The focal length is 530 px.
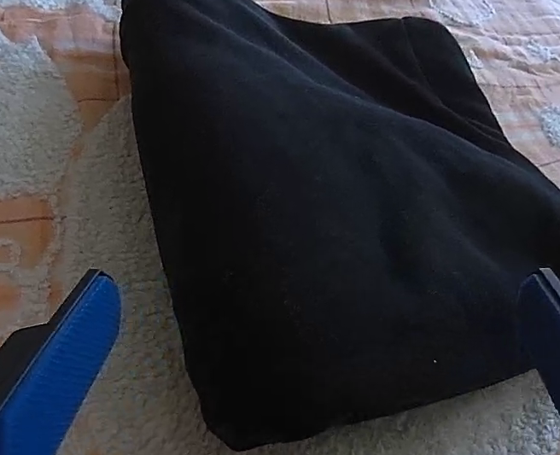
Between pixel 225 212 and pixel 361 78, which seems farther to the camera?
pixel 361 78

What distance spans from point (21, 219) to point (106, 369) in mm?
83

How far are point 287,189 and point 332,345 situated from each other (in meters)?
0.06

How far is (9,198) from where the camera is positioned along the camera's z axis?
230 millimetres

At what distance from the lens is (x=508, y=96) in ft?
1.18

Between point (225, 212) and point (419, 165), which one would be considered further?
point (419, 165)

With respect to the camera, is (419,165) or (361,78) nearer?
(419,165)

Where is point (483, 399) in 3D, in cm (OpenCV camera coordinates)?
(9.1, 8.2, 22.0)

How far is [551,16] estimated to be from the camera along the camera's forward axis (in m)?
0.46

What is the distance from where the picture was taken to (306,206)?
18.3cm

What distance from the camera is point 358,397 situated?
0.498 ft

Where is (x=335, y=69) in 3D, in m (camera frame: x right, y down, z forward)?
(0.030, -0.084, 0.271)

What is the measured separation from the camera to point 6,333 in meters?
0.20

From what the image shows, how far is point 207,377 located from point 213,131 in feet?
0.30

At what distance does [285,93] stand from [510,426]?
0.598ft

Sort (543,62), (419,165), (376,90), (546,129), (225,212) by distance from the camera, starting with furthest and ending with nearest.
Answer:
(543,62), (546,129), (376,90), (419,165), (225,212)

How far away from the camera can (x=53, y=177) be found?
0.24 m

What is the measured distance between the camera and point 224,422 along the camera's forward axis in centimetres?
17.4

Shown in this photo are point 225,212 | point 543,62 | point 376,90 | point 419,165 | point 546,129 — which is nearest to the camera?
point 225,212

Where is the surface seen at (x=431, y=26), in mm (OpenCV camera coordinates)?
(90, -118, 287)

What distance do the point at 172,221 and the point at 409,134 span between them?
108 millimetres

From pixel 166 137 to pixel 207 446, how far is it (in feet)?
0.40

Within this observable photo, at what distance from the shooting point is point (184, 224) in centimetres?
18.9
